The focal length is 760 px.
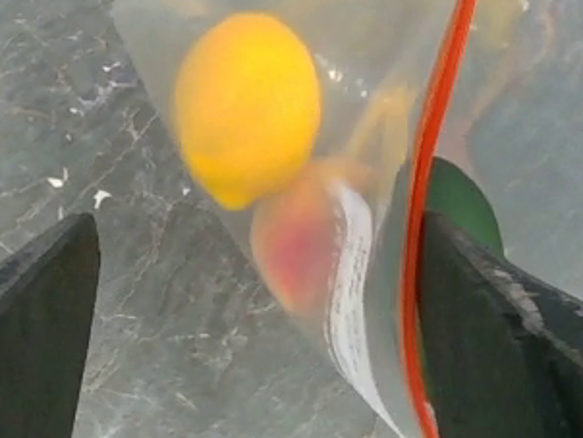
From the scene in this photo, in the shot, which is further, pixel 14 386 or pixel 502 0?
pixel 502 0

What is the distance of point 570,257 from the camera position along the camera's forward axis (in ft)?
1.556

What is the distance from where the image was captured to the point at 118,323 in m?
0.393

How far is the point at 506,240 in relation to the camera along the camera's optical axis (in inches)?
18.34

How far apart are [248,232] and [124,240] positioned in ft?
0.217

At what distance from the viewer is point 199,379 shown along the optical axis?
0.399 metres

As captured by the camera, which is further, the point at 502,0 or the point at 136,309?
the point at 502,0

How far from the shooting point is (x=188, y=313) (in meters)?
0.404

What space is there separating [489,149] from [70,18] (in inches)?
10.55

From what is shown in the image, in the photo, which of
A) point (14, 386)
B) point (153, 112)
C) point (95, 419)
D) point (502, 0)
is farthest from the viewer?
point (502, 0)

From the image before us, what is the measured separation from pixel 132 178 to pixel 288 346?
124 millimetres

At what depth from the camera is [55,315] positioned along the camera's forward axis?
0.385ft

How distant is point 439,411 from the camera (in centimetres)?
13.3

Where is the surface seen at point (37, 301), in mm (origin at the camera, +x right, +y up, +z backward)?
(-36, -12, -108)

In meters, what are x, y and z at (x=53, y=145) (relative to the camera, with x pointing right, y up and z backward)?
(-0.130, 0.040, -0.403)

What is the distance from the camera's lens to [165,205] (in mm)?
413

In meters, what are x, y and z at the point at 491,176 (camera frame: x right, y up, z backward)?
(0.124, 0.027, -0.473)

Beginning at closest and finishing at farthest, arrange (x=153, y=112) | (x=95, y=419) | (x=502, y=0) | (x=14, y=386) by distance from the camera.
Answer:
1. (x=14, y=386)
2. (x=95, y=419)
3. (x=153, y=112)
4. (x=502, y=0)

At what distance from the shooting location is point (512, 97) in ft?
1.611

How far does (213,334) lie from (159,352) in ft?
0.097

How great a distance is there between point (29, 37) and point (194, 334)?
18.9 cm

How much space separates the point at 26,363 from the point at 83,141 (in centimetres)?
32.1
